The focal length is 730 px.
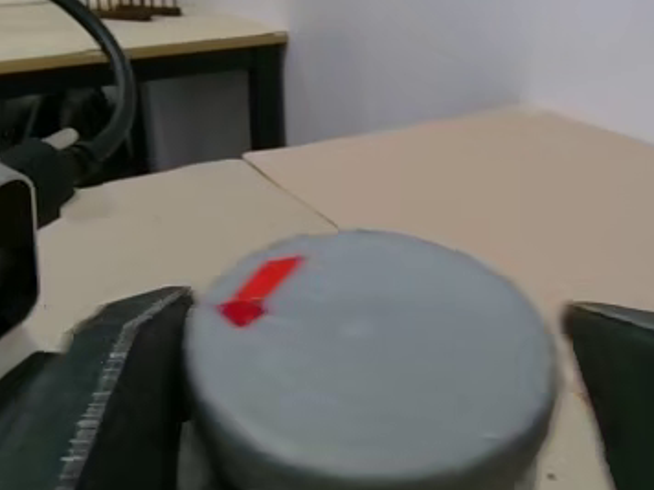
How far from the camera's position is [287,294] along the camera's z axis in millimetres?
93

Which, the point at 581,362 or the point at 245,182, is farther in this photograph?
the point at 245,182

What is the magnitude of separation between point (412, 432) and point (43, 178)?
0.123 meters

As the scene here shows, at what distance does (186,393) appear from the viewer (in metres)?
0.085

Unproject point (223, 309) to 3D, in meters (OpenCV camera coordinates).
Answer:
(-0.013, 0.008, 0.094)

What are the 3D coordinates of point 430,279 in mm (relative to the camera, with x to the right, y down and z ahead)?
(14, 5, 95)

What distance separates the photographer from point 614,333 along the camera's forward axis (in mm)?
82

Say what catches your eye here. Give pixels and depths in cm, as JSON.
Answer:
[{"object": "lid", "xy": [368, 347], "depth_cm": 8.5}]

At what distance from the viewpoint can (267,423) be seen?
0.076 metres

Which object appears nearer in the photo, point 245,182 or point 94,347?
point 94,347

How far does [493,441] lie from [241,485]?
0.028m

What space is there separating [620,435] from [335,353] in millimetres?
33

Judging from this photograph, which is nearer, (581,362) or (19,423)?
(19,423)

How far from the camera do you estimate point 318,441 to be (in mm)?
74

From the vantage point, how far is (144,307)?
8.3 cm

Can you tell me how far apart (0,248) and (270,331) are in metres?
0.087

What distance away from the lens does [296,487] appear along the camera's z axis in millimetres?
74

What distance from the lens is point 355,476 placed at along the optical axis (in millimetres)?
72
